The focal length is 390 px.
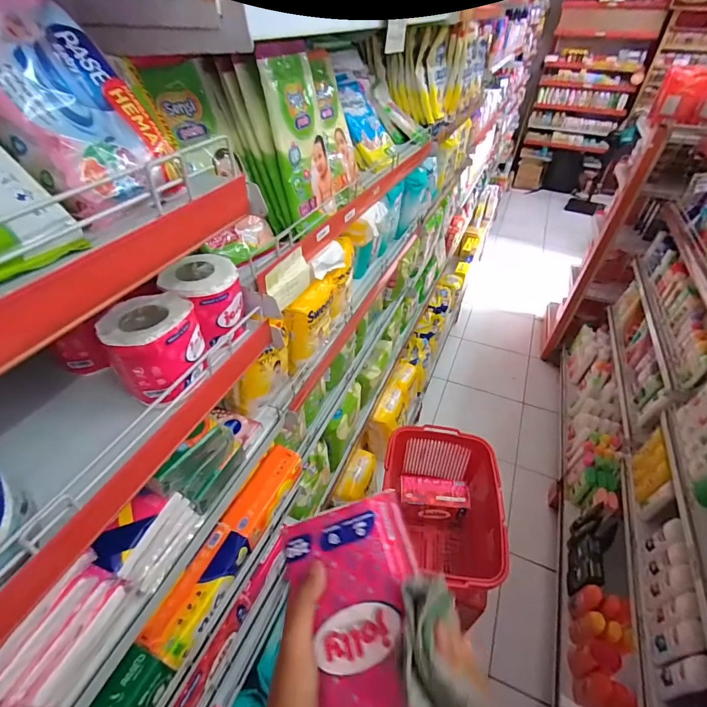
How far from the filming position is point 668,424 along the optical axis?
3.608ft

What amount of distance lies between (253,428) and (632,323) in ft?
5.410

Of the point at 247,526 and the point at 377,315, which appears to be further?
the point at 377,315

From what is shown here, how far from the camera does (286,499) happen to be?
0.741 meters

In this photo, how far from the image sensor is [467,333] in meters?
2.420

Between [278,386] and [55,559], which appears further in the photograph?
[278,386]

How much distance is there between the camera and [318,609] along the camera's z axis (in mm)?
314

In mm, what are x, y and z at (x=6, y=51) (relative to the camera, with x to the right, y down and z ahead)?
(-257, -224, 285)

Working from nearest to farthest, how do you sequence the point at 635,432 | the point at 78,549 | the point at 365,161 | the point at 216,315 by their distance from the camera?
the point at 78,549 < the point at 216,315 < the point at 365,161 < the point at 635,432

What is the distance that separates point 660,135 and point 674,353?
2.848ft

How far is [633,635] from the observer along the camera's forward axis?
952 mm

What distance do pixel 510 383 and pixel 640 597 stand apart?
1.196 meters

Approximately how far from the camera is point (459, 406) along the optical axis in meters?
2.020

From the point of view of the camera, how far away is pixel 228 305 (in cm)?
49.0

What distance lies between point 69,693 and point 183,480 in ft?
0.742

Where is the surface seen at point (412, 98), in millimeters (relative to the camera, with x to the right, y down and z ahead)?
(168, -736, 1118)

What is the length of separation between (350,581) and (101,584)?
288 mm

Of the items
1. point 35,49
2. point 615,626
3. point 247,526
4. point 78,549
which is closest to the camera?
point 35,49

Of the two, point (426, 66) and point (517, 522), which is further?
point (517, 522)

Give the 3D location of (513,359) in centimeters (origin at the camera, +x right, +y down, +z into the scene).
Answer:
(91.3, 3.3, 224.2)

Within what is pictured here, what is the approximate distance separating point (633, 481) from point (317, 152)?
4.255 feet

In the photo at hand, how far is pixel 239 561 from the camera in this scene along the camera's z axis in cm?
61.4

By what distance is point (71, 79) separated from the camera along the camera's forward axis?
12.38 inches
